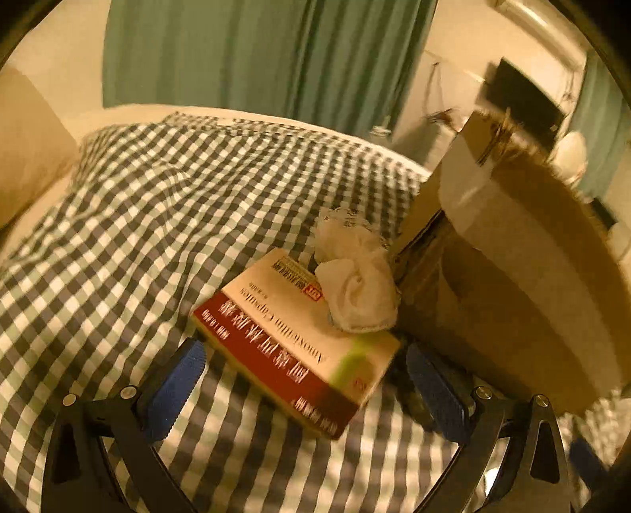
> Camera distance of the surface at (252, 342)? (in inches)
4.7
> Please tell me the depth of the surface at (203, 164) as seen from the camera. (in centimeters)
26.5
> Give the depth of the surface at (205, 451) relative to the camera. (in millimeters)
92
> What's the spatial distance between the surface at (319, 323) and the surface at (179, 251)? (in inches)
5.2
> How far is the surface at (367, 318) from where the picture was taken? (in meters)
0.127
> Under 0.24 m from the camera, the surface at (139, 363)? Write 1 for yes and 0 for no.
1
